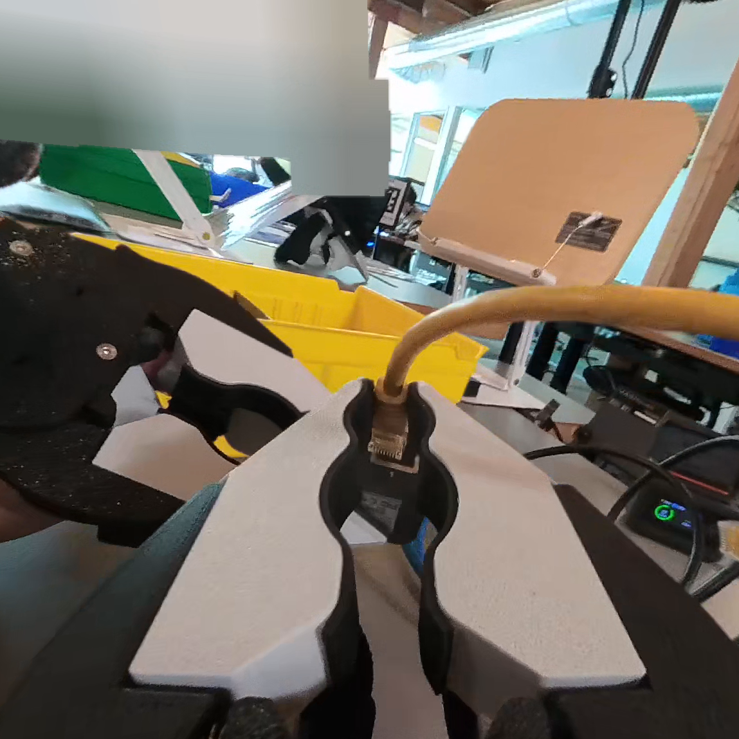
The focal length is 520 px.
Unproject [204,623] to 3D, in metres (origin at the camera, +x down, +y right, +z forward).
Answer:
(0.035, -0.022, 0.068)

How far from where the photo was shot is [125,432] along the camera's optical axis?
16.1 cm

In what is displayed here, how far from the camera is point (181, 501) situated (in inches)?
6.19

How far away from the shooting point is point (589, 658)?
6.1cm

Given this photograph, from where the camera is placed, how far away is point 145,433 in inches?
6.43

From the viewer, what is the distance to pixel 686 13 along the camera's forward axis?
4251mm

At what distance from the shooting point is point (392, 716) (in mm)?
191

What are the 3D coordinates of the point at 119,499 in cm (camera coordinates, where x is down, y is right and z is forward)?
(4.0, -7.3, 15.0)

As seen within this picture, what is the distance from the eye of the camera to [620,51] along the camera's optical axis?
464.8 centimetres

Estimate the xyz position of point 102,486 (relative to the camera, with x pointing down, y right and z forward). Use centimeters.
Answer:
(3.6, -7.7, 15.0)

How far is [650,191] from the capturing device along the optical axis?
22.67 inches

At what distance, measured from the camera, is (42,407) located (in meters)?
0.151
